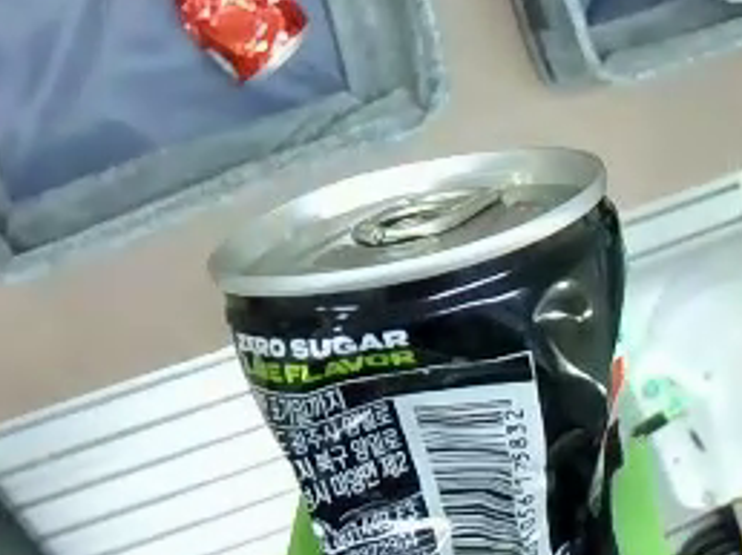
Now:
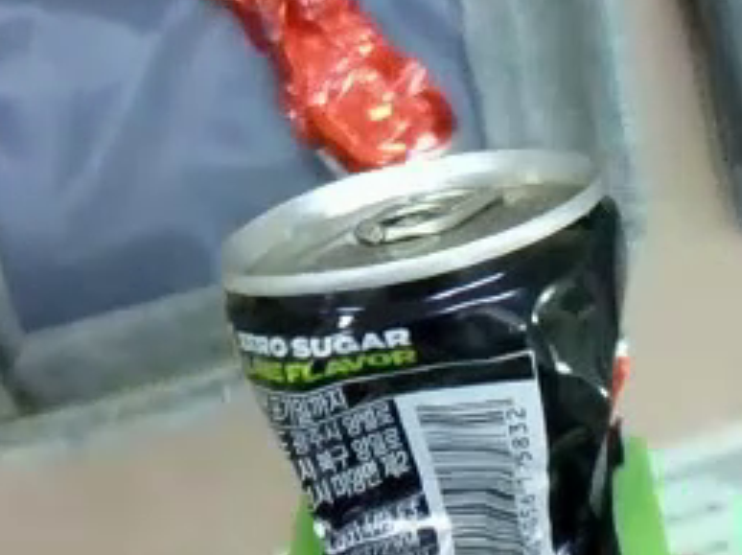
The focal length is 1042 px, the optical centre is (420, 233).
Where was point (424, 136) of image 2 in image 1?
[279, 32]
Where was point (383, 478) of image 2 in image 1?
moved
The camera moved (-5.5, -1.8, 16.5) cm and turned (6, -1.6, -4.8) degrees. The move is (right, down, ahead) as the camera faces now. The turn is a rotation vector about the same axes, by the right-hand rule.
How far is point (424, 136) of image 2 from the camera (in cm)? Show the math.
Same point in image 1: (279, 32)
Lens distortion: small
With the camera's turn undone = (279, 32) rotated by (-6, 1.6, 4.8) degrees = (323, 134)
Shift in x = 323 - 424 = -101 px
Pixels from centre = 323 - 420 = -97 px
Depth = (focal length * move right - pixels from centre * move ahead) / shift = (1042 * (-5.5) - (-97) * 16.5) / (-101) = (-5731 - (-1600.5)) / (-101) = -4130.5 / (-101) = 40.9 cm
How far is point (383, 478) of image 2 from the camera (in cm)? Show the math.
Same point in image 1: it moved, so can't triangulate
Depth ≈ 11.6 cm
